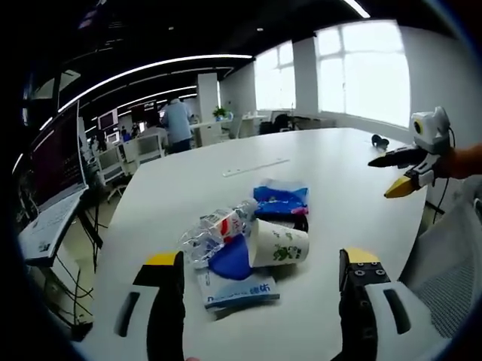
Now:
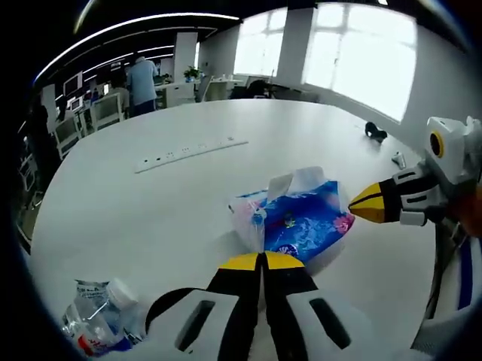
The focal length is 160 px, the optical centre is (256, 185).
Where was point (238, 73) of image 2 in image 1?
[261, 109]
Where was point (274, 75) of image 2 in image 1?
[294, 107]
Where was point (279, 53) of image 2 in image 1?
[294, 86]
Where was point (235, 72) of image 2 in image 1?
[258, 108]
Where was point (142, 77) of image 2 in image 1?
[178, 117]
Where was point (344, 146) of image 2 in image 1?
[351, 156]
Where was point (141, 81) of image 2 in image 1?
[177, 121]
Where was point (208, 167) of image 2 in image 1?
[271, 172]
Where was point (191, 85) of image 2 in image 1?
[220, 124]
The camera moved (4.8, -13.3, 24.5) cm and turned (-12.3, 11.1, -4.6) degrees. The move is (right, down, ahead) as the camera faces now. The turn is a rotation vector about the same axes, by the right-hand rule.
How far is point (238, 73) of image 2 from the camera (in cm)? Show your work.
In image 1: (261, 109)
Lens distortion: too large to triangulate
Depth ≈ 341.2 cm
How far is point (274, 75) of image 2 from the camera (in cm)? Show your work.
In image 1: (294, 107)
Lens distortion: too large to triangulate
Depth ≈ 258.3 cm
